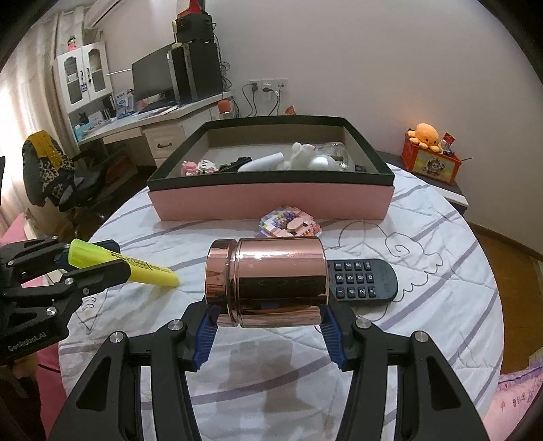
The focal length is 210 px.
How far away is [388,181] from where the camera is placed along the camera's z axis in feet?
0.60

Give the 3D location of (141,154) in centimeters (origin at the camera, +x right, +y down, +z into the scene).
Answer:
(-132.5, -81.2, 180.8)

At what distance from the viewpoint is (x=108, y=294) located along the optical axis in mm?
166

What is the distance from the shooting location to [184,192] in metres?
0.21

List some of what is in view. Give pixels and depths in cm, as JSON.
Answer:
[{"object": "orange plush octopus", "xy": [426, 134], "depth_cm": 71.2}, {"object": "desk", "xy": [153, 127], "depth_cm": 86.0}, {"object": "striped bedspread", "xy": [424, 237], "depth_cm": 18.9}]

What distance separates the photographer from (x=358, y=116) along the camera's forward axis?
97.0 centimetres

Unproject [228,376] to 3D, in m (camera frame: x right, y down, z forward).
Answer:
(-0.027, 0.100, 0.118)

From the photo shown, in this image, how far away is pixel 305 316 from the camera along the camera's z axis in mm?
86

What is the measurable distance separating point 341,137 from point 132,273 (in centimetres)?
39.1

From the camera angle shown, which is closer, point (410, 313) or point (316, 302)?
point (316, 302)

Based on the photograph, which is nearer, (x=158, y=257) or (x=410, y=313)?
(x=410, y=313)

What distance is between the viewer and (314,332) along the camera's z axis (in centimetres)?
13.8

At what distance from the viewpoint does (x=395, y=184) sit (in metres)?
0.26

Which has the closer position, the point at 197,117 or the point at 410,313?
the point at 410,313

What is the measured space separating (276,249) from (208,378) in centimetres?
10.9

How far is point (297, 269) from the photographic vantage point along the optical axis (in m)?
0.08

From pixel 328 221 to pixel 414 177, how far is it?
0.684ft

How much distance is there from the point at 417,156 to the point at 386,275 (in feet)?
3.31
